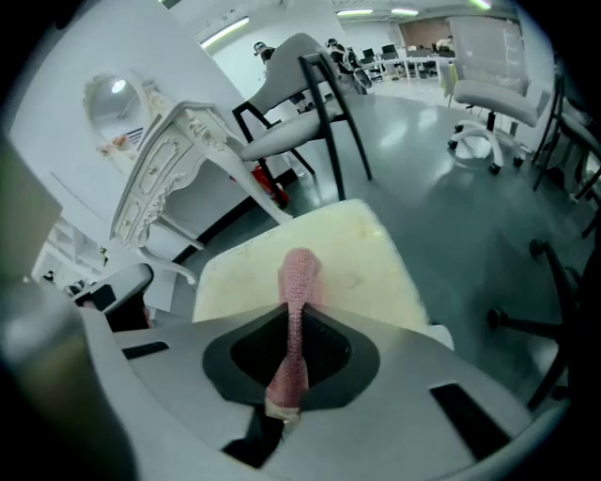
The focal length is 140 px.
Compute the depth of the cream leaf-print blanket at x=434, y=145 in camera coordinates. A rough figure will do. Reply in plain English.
The camera can't see the cream leaf-print blanket from here.
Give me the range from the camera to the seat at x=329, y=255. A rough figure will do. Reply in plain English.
Depth: 15 centimetres.
